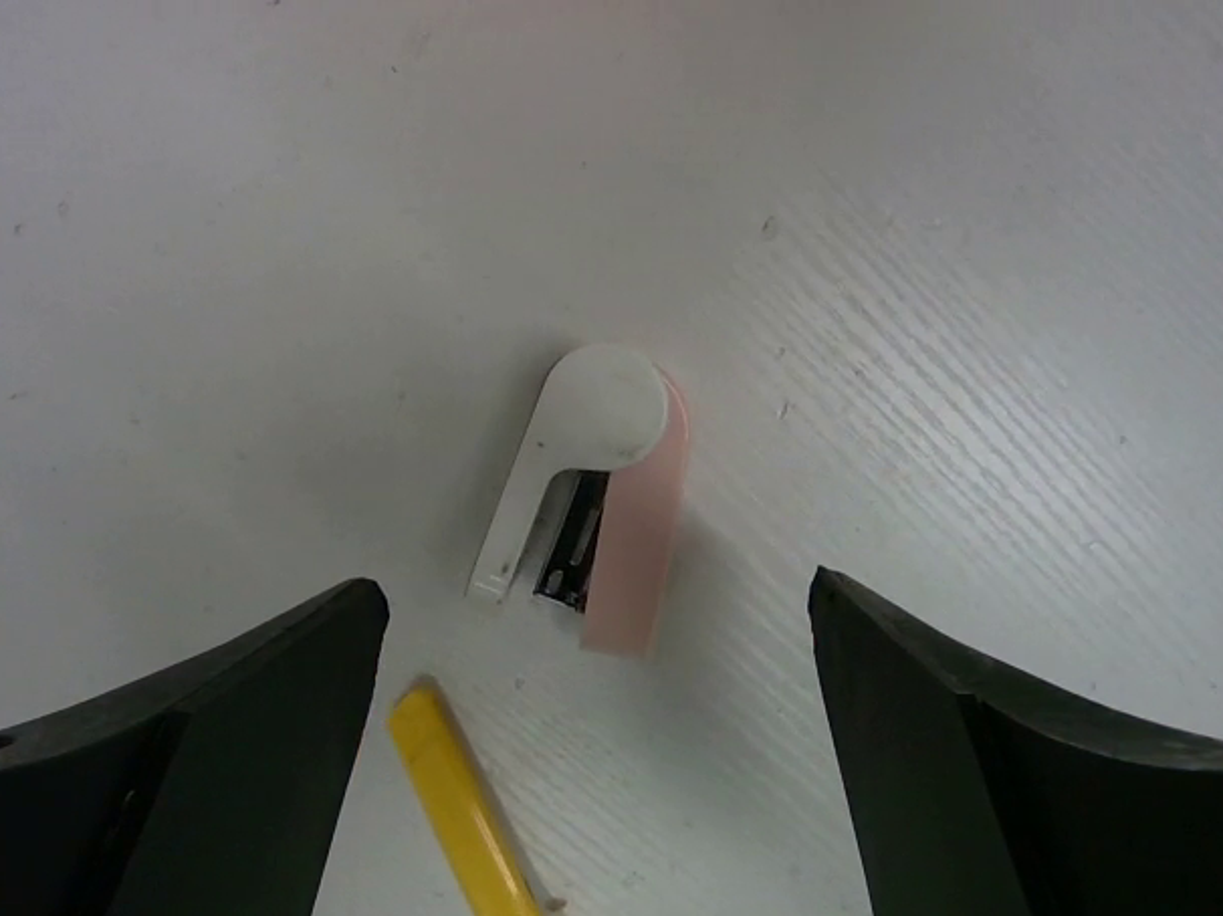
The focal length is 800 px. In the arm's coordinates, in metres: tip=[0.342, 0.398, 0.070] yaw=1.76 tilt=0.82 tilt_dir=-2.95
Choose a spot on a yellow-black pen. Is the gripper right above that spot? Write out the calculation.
Yellow-black pen: pixel (469, 828)
Where the gripper would land: (599, 577)
Offset right in the image ≈ -0.034 m
Offset up in the image ≈ -0.065 m
Image right, in the arm's axes = (cos(yaw), sin(yaw)) = (cos(1.76), sin(1.76)) = (-0.188, 0.982)
Image up, in the arm's axes = (-sin(yaw), cos(yaw)) = (-0.982, -0.188)
Move = offset right × image right + offset up × image up = -0.034 × (-0.188, 0.982) + (-0.065) × (-0.982, -0.188) = (0.070, -0.021) m
New position = tip + move = (0.342, 0.398) + (0.070, -0.021) = (0.412, 0.377) m
Distance to move = √(0.070² + (-0.021)²) = 0.073 m
Lined up (within 0.02 m)? 0.073 ≥ 0.02, so no
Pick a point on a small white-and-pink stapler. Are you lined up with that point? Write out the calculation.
Small white-and-pink stapler: pixel (586, 501)
Where the gripper would land: (599, 577)
Offset right in the image ≈ -0.003 m
Offset up in the image ≈ 0.016 m
Image right, in the arm's axes = (cos(yaw), sin(yaw)) = (cos(1.76), sin(1.76)) = (-0.188, 0.982)
Image up, in the arm's axes = (-sin(yaw), cos(yaw)) = (-0.982, -0.188)
Move = offset right × image right + offset up × image up = -0.003 × (-0.188, 0.982) + 0.016 × (-0.982, -0.188) = (-0.015, -0.006) m
New position = tip + move = (0.342, 0.398) + (-0.015, -0.006) = (0.327, 0.392) m
Distance to move = √((-0.015)² + (-0.006)²) = 0.016 m
Lined up (within 0.02 m)? 0.016 < 0.02, so yes
